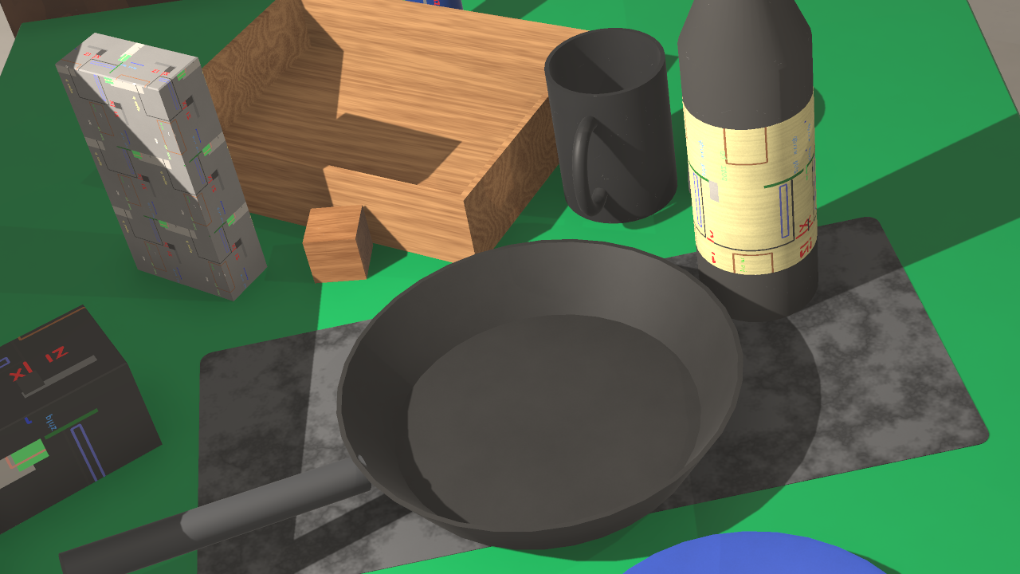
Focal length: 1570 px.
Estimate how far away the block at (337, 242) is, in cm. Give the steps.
Real size: about 5.1 cm
Endpoints: (335, 206), (340, 281)
Size in pixels = sqrt((340 - 335)^2 + (281 - 206)^2) = 75 px
Depth = focal length * real size / size in pixels = 1570 * 5.1 / 75 = 106.8 cm
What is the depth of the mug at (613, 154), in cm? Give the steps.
Real size: about 13.3 cm
Endpoints: (601, 28), (620, 223)
Size in pixels = sqrt((620 - 601)^2 + (223 - 28)^2) = 196 px
Depth = focal length * real size / size in pixels = 1570 * 13.3 / 196 = 106.5 cm
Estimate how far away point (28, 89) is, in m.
1.333
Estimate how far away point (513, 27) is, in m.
1.190
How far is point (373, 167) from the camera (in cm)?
117.1
